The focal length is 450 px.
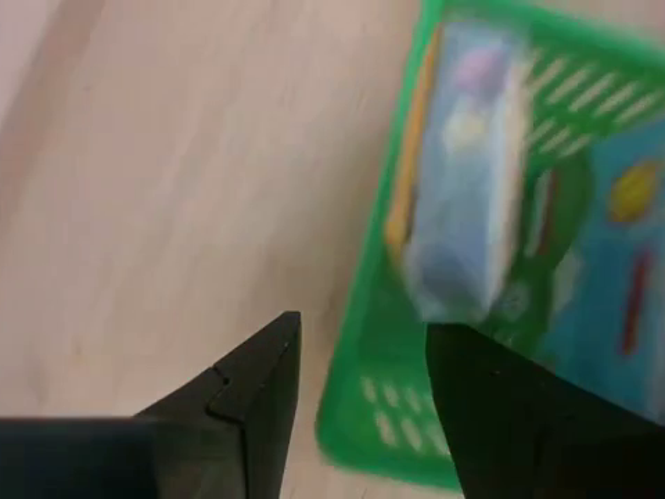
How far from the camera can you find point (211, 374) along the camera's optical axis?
7.1 centimetres

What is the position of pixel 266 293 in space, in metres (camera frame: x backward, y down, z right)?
(-0.153, 0.015, -0.022)

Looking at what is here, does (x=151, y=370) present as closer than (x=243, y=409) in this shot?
No

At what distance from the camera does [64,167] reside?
147 mm

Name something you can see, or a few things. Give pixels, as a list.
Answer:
- green basket [374, 402]

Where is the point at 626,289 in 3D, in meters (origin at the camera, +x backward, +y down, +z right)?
(-0.090, 0.008, 0.060)

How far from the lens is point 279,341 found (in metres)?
0.085

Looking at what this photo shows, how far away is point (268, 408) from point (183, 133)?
0.112m

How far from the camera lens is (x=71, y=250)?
0.146 meters

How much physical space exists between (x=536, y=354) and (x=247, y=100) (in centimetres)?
12.1

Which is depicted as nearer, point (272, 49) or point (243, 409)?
point (243, 409)

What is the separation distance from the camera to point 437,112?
62 millimetres

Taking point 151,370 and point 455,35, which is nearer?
point 455,35

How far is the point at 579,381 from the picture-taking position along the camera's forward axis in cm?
9.7

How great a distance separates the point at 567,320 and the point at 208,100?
0.424ft

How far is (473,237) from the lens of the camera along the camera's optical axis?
0.199 feet

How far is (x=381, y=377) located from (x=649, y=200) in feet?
0.311

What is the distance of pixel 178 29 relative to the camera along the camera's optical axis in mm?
155
